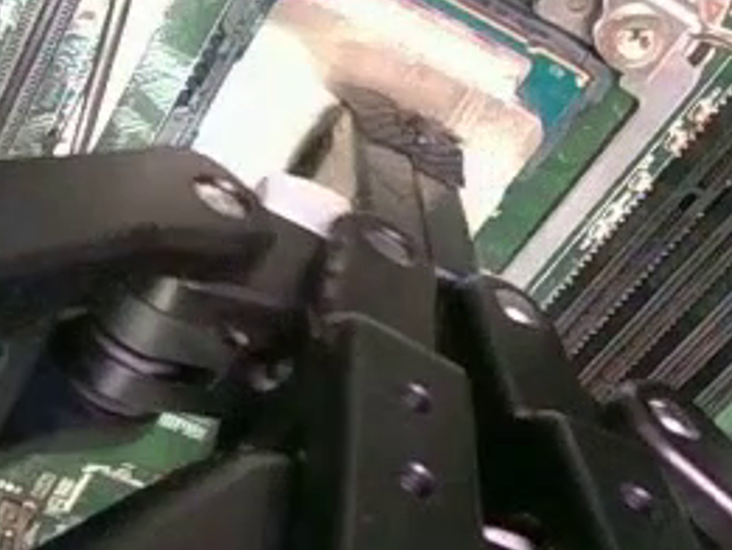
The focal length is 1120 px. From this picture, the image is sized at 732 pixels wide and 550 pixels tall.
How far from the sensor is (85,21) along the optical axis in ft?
0.497

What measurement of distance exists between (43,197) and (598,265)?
10.7 centimetres

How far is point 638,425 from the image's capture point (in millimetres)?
119

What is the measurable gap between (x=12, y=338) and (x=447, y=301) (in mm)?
51

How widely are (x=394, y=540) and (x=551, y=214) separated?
104 mm

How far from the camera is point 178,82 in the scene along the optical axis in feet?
0.511

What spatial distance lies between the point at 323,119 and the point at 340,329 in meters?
0.062

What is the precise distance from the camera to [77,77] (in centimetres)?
15.7

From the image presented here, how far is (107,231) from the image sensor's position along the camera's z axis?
0.096 meters

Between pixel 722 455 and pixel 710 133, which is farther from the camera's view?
pixel 710 133

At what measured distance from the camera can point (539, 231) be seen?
0.571ft

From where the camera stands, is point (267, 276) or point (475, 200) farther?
point (475, 200)

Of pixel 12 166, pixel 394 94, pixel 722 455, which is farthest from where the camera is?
pixel 394 94

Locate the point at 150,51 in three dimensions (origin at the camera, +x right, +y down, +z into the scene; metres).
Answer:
(-0.030, -0.031, 0.153)

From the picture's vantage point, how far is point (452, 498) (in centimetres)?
8.4

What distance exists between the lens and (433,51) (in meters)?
0.150

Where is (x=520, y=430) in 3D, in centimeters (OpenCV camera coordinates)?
(1.4, 1.5, 10.6)

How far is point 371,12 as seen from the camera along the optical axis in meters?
0.146

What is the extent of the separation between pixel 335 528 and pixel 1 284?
0.106ft

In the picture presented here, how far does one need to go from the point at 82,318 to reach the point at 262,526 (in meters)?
0.036

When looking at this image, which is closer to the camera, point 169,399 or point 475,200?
point 169,399

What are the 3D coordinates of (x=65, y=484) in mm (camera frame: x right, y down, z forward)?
(-57, 39, 209)

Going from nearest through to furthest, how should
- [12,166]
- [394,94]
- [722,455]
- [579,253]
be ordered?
[12,166] → [722,455] → [394,94] → [579,253]
